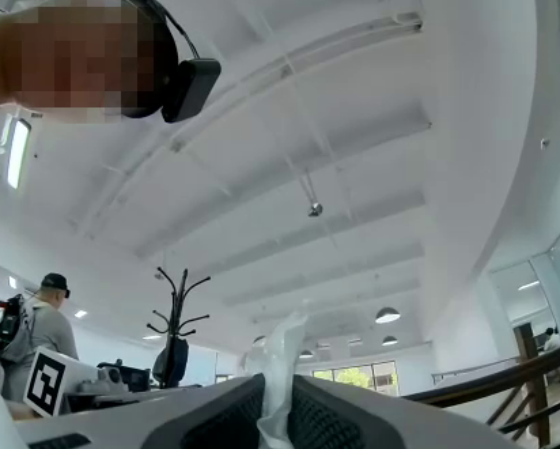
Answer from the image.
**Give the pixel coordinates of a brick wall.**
no brick wall visible

